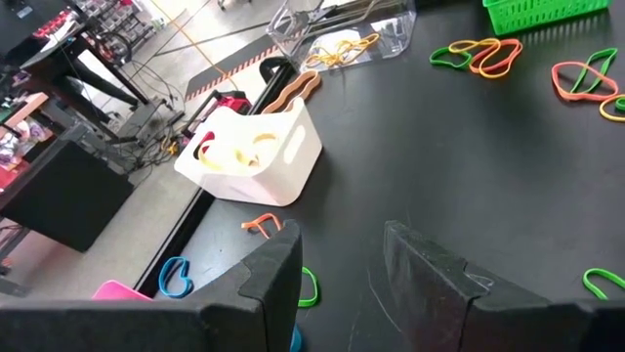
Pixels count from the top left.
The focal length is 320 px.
To push the pink basket at x=113, y=291 off the nearer of the photo's left and right edges, which side of it do I poke, right or left?
right
Hit the pink basket at x=113, y=291 sideways toward the nearest side edge of the frame. Which way is that, left or right?
left
